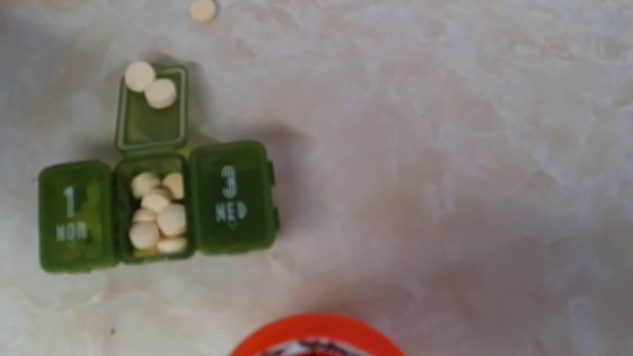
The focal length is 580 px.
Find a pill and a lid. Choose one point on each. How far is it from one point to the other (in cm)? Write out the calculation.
Pill: pixel (139, 78), depth: about 22.4 cm
Lid: pixel (231, 175), depth: about 20.4 cm
Difference across the image: about 5.8 cm
Depth difference = 22.4 - 20.4 = 2.0 cm
Straight-line distance = sqrt(difference across the image^2 + depth difference^2) = sqrt(5.8^2 + 2.0^2) = 6.1 cm
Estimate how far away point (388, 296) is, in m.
0.22
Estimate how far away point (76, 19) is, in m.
0.25
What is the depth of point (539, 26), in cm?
25.7
